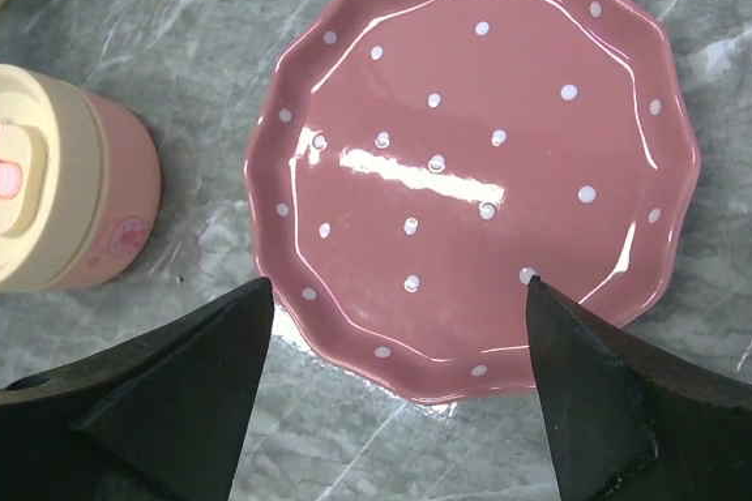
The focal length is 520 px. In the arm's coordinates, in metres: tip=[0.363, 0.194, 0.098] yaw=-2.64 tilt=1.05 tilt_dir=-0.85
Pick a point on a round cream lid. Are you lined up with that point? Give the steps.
Round cream lid: at (43, 138)
Spot straight below the gripper: (468, 293)
Offset right in the picture ≈ -0.197 m
Offset up in the picture ≈ 0.075 m
Picture right, in the arm's axes = (cos(yaw), sin(yaw)) = (cos(-2.64), sin(-2.64)) = (-0.877, -0.481)
Picture up, in the arm's axes = (-sin(yaw), cos(yaw)) = (0.481, -0.877)
Move = offset right × picture right + offset up × picture up = -0.197 × (-0.877, -0.481) + 0.075 × (0.481, -0.877) = (0.209, 0.029) m
Target = tip + move = (0.363, 0.194) + (0.209, 0.029) = (0.572, 0.223) m
Length of the move = √(0.209² + 0.029²) = 0.211 m
Lined up (within 0.02 m)? 0.211 ≥ 0.02, so no
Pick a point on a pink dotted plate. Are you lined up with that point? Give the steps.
Pink dotted plate: at (475, 129)
Spot straight below the gripper: (468, 293)
Offset right in the picture ≈ 0.005 m
Offset up in the picture ≈ 0.071 m
Picture right, in the arm's axes = (cos(yaw), sin(yaw)) = (cos(-2.64), sin(-2.64)) = (-0.877, -0.481)
Picture up, in the arm's axes = (-sin(yaw), cos(yaw)) = (0.481, -0.877)
Move = offset right × picture right + offset up × picture up = 0.005 × (-0.877, -0.481) + 0.071 × (0.481, -0.877) = (0.030, -0.065) m
Target = tip + move = (0.363, 0.194) + (0.030, -0.065) = (0.393, 0.129) m
Length of the move = √(0.030² + (-0.065)²) = 0.072 m
Lined up (within 0.02 m)? 0.072 ≥ 0.02, so no
